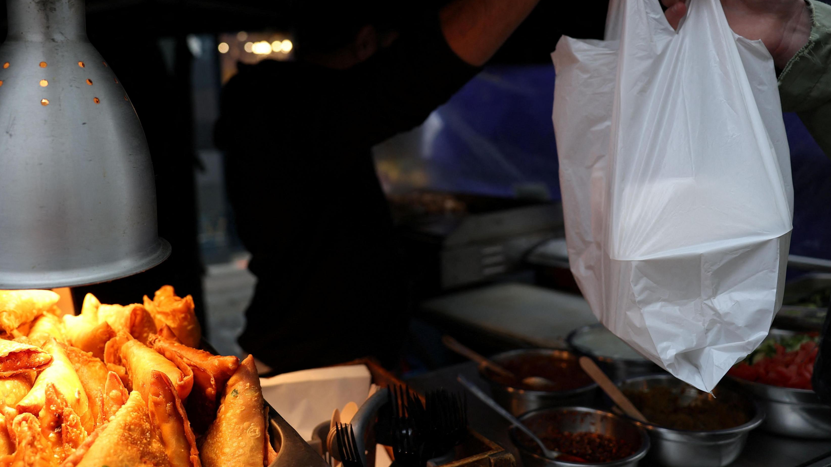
### Figure out the length of the stainless steel bowl at (532, 396).
A. 39 cm
B. 24 cm
C. 9 cm
D. 15 cm
D

### between the stainless steel bowl at (532, 396) and the heat lamp shade which is further from camera
A. the stainless steel bowl
B. the heat lamp shade
A

### distance the stainless steel bowl at (532, 396) and the heat lamp shade at (49, 161)
A. 65 cm
B. 31 cm
A

